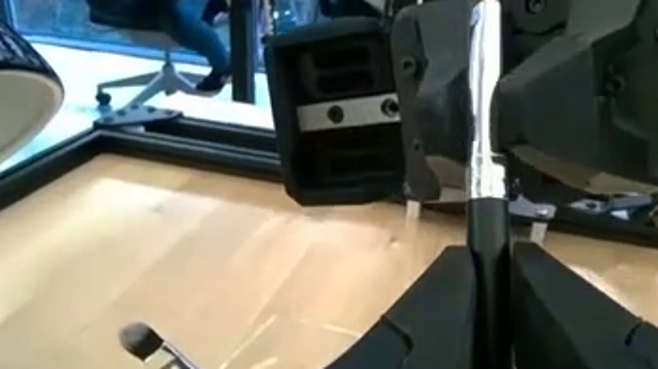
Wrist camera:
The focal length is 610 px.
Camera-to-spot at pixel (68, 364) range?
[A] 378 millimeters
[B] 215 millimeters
[A] 378 millimeters

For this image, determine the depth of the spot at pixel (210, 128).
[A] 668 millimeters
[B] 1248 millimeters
[A] 668 millimeters

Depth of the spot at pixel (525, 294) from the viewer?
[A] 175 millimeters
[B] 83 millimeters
[B] 83 millimeters

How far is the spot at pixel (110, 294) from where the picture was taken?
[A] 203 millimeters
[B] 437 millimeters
[B] 437 millimeters

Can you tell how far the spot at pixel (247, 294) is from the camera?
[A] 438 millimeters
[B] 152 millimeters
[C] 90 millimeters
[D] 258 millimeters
[A] 438 millimeters

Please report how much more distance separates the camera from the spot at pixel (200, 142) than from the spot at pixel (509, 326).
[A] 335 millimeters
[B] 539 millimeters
[B] 539 millimeters

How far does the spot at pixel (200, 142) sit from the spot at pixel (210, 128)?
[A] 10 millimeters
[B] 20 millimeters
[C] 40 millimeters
[C] 40 millimeters

